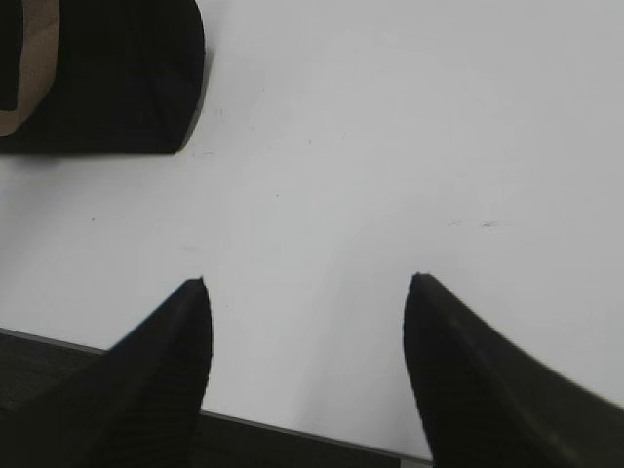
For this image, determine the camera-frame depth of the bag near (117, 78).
Approx. 37.4 cm.

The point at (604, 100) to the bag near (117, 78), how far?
Approx. 42.9 cm.

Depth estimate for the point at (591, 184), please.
Approx. 40.0 cm.

